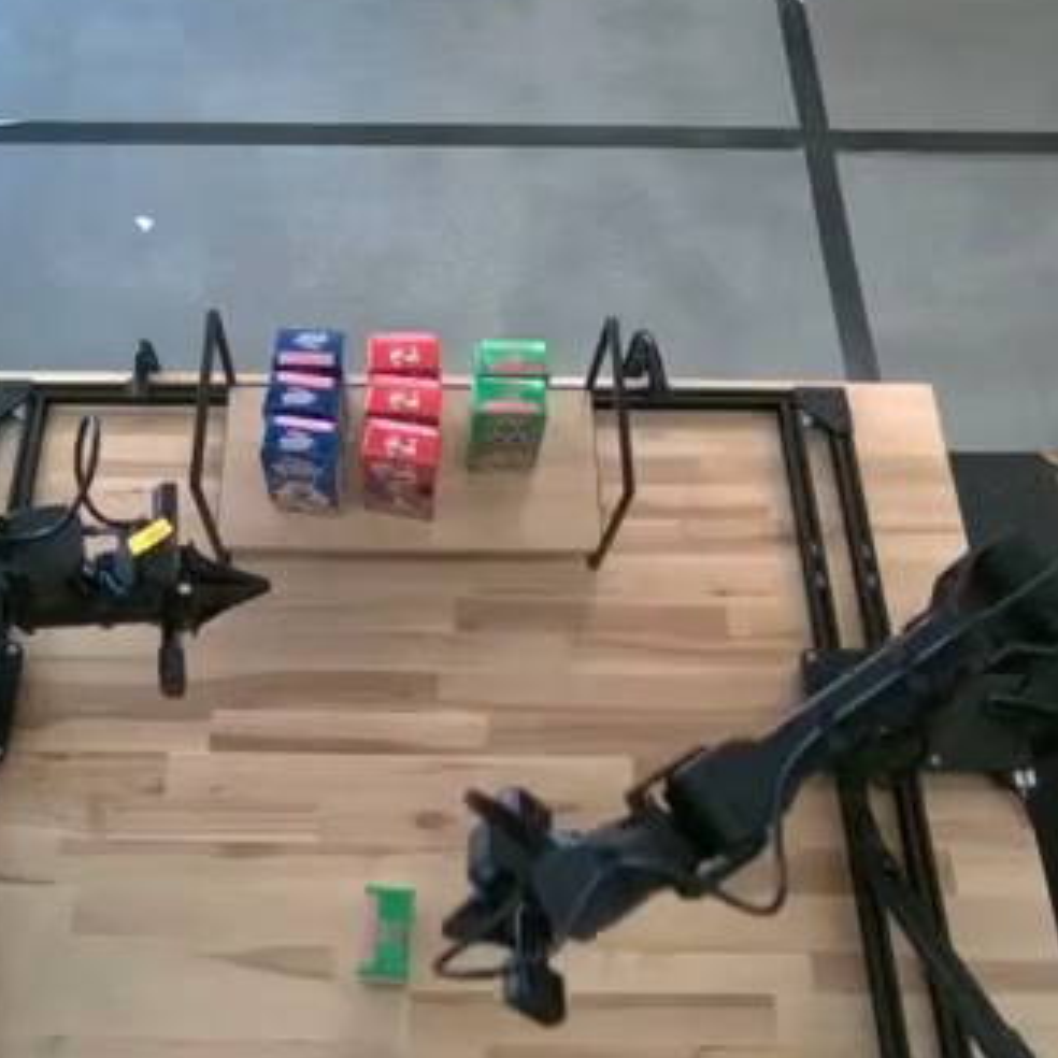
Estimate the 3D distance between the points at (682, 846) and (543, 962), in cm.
13.6
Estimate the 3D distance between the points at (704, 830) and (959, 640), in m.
0.202
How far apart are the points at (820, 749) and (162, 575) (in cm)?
49.5
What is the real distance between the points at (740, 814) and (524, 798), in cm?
19.0
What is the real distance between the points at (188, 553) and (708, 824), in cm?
47.3
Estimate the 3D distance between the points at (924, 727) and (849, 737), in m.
0.301
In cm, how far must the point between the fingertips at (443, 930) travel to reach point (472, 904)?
4.1
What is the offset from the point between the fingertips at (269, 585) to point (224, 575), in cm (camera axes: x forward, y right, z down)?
-1.7, -3.7, -0.9
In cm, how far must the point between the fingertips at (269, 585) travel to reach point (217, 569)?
4.8
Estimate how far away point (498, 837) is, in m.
0.737
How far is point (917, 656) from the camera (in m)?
0.647
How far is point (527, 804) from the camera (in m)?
0.822
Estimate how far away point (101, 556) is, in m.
0.859
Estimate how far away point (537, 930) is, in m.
0.757
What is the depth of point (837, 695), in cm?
66.8
